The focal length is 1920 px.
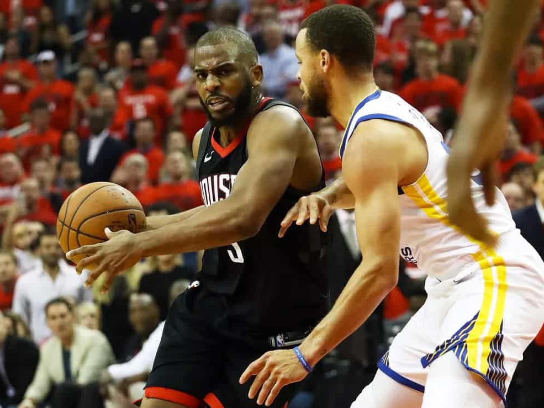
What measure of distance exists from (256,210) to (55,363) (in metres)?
7.90

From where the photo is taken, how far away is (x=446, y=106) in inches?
764

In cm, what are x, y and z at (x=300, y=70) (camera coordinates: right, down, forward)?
(11, -52, 759)

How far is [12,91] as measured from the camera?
1102 inches

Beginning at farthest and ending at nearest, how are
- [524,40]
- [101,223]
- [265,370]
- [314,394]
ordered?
[314,394] > [101,223] > [265,370] > [524,40]

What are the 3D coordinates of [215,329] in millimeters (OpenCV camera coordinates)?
(-242, 533, 8175)

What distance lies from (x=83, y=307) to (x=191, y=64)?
8728 mm

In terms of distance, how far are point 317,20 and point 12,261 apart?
10.7 m

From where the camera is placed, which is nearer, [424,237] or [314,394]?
[424,237]

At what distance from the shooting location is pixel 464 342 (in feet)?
21.5

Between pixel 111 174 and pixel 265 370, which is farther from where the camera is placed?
pixel 111 174

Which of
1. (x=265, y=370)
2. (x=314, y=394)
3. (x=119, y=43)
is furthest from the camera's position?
(x=119, y=43)

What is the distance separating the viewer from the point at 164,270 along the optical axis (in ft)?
50.9

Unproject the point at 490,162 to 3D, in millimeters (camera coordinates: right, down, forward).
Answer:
(452, -86, 3968)

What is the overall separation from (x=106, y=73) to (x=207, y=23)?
76.4 inches

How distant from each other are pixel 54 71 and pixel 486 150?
81.3 feet

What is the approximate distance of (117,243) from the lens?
22.8 feet

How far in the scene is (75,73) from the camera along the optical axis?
2932 centimetres

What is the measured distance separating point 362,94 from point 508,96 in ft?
11.6

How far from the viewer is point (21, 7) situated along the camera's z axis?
3155 cm

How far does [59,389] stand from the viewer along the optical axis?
48.6 feet

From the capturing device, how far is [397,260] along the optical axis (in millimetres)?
6609
